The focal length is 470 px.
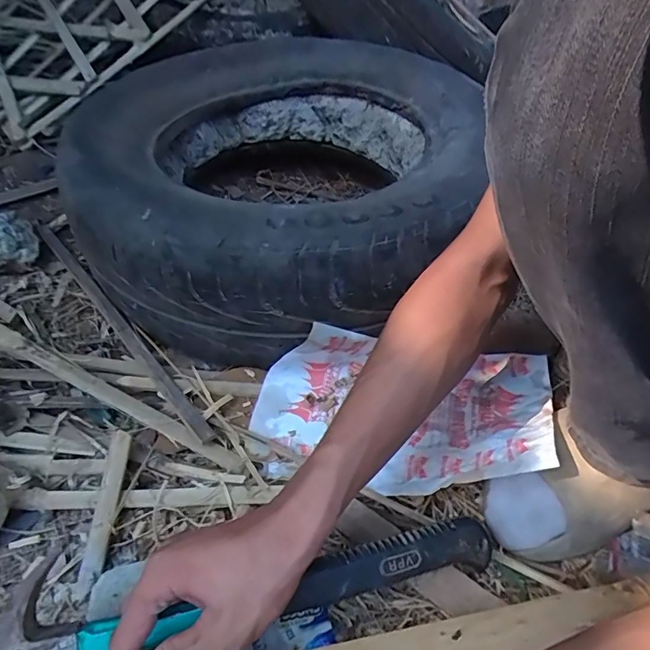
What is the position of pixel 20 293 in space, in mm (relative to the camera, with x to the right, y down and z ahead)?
(-414, -42, 642)

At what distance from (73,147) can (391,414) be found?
50.5 centimetres

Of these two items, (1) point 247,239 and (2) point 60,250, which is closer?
(1) point 247,239

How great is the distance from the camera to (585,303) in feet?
0.68

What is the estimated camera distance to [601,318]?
0.700 feet

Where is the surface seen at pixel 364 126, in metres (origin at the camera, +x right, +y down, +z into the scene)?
(0.066, -0.325, 0.776)

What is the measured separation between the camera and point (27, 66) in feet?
3.93

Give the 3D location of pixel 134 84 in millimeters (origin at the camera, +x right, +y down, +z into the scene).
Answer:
(-290, -366, 718)

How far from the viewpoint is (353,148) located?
82.2 cm

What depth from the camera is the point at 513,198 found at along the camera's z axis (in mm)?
184

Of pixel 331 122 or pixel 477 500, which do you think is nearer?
pixel 477 500

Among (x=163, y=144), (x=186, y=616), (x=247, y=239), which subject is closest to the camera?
(x=186, y=616)

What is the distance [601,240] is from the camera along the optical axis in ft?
0.56

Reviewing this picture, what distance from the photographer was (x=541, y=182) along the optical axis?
0.17 metres

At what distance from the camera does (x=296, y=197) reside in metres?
0.86

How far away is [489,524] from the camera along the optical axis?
1.342 feet

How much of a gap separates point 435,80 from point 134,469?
63.7cm

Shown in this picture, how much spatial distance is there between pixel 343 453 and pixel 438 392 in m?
0.09

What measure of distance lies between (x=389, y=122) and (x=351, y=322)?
40.2cm

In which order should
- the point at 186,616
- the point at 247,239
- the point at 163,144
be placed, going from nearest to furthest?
the point at 186,616
the point at 247,239
the point at 163,144

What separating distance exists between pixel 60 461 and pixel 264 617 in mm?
325

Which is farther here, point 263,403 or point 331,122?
point 331,122

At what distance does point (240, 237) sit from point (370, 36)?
0.67m
